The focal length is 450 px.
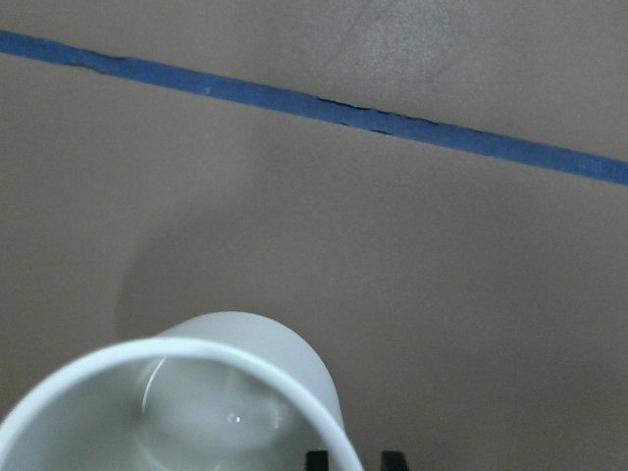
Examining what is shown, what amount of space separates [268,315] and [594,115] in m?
0.161

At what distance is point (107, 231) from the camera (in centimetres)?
19.5

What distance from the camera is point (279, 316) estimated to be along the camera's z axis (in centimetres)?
19.2

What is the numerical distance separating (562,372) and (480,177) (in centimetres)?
8.8

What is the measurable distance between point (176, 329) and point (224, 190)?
0.061 m

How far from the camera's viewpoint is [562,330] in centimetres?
18.8

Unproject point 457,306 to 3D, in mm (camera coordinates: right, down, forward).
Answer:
(60, 30, 190)

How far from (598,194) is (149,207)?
0.622ft

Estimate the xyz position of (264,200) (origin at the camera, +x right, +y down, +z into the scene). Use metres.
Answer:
(-0.022, -0.014, 0.194)

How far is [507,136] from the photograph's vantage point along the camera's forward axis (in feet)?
0.629

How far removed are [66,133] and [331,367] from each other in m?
0.152

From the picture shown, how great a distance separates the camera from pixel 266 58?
0.644 ft

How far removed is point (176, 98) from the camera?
0.197 meters

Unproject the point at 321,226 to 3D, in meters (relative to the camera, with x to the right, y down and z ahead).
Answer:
(0.003, -0.003, 0.193)

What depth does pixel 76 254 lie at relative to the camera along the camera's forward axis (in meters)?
0.195

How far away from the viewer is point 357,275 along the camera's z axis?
192mm

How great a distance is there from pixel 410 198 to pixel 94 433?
15.1cm

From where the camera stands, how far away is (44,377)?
0.194 metres
